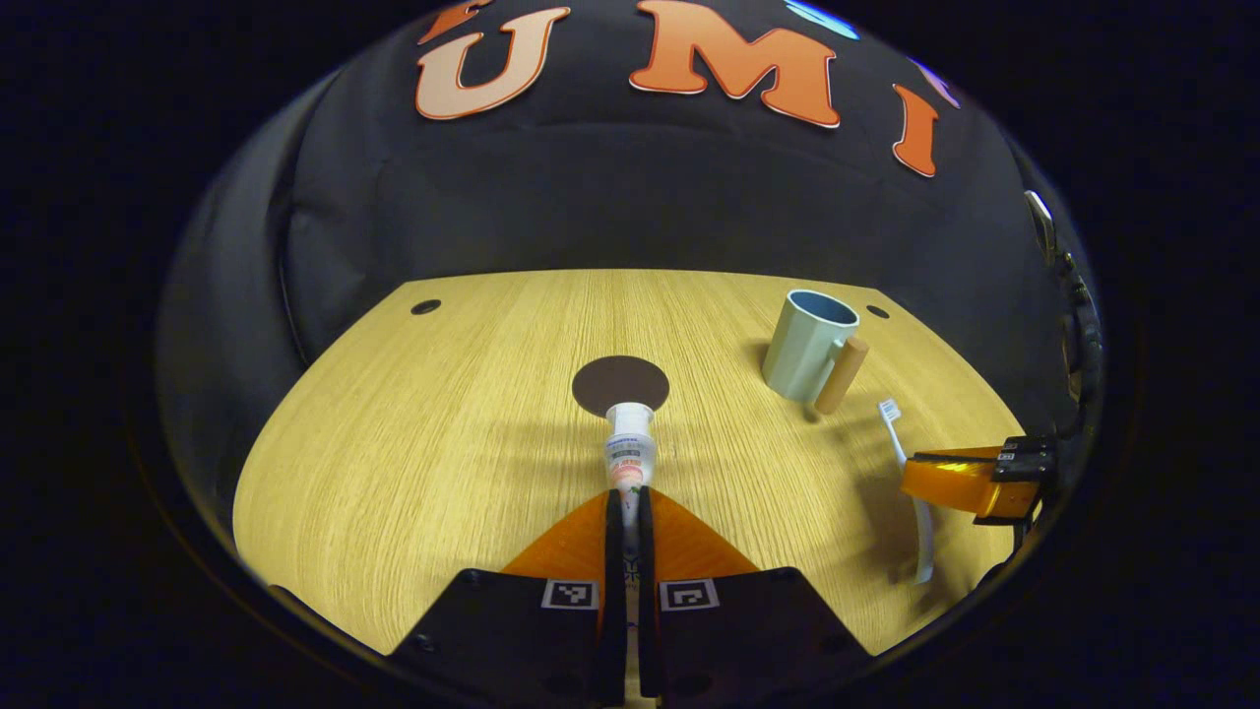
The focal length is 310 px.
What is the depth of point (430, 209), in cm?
44.6
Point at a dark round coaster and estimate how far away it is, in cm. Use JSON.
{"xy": [614, 380], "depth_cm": 31.8}
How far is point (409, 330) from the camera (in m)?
0.387
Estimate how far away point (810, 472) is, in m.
0.225
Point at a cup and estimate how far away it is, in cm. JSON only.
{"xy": [815, 328], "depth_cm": 24.8}
